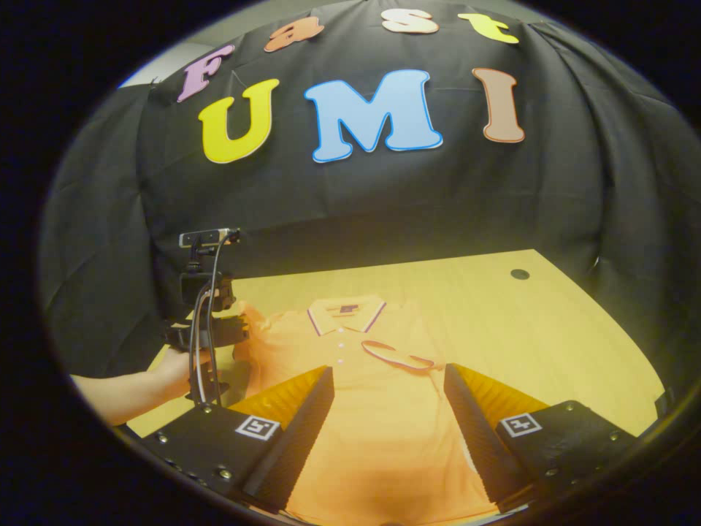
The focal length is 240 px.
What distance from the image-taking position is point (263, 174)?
588mm

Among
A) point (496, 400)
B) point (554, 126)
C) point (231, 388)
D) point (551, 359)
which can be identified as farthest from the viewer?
point (554, 126)

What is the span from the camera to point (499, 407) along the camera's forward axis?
73 mm

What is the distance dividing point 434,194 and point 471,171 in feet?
0.44

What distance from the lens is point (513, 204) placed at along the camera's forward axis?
1.813 feet

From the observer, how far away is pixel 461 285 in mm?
492

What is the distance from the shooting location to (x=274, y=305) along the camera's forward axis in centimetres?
54.6

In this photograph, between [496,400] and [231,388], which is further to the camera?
[231,388]

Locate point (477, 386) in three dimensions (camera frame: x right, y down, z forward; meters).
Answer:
(0.068, 0.079, 0.098)

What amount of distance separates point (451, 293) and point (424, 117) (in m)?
0.51

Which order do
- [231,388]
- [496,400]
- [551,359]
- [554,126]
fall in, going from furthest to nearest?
[554,126], [231,388], [551,359], [496,400]

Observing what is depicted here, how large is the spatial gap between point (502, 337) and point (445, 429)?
21.3 cm

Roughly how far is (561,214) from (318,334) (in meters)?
0.81

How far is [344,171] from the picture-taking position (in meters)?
0.57

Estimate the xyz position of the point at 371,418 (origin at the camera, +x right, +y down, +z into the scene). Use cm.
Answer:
(1.8, 23.6, 24.8)

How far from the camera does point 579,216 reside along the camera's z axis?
47.9 centimetres

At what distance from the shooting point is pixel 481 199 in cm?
56.1

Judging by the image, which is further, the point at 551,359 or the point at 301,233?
the point at 301,233

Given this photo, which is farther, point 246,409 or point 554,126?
point 554,126

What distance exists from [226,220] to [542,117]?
3.384ft

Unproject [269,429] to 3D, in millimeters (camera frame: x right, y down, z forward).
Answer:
(-36, 73, 66)

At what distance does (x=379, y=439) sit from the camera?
0.21 m

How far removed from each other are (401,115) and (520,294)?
1.881 ft
